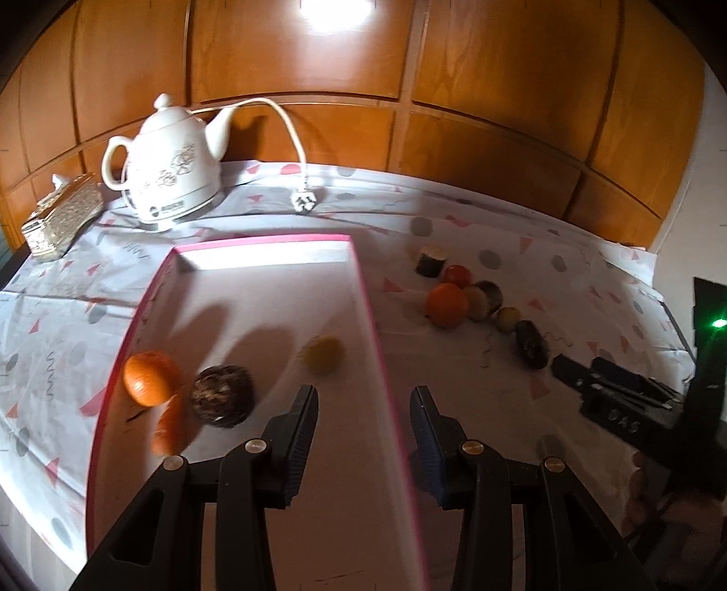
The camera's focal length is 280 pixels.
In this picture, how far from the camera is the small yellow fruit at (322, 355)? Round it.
18 cm.
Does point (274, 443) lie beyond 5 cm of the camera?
Yes.
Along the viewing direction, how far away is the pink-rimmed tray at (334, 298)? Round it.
25 cm.
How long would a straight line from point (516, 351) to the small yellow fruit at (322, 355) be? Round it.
18 cm.
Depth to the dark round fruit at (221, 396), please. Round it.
14 cm.
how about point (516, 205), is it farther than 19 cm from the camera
Yes.
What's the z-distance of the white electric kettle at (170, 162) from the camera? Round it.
28 cm.
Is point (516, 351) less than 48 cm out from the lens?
Yes.
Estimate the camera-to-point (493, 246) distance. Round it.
36 cm.
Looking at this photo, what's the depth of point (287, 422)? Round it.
9 cm.
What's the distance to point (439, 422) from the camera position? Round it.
9 cm.
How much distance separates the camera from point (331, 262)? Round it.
28 cm.
